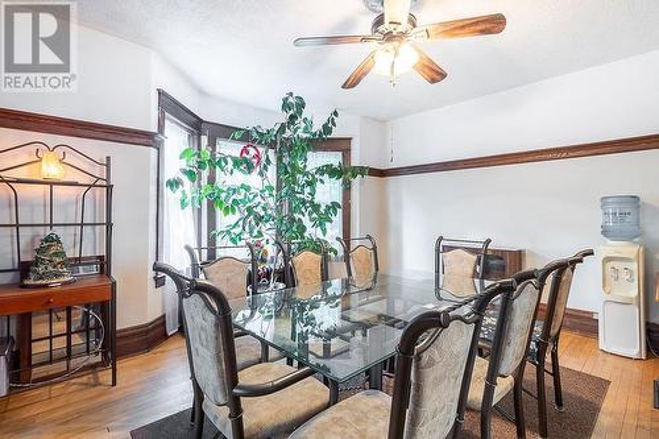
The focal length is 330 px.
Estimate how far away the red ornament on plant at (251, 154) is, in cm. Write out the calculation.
Edges: (240, 149), (261, 162)
Physical span ≈ 27.4 cm
Span in pixels = √((261 − 240)² + (162 − 149)²) = 25 px
Distance = focal length × physical span / span in pixels = 330 × 27.4 / 25 = 361.7 cm
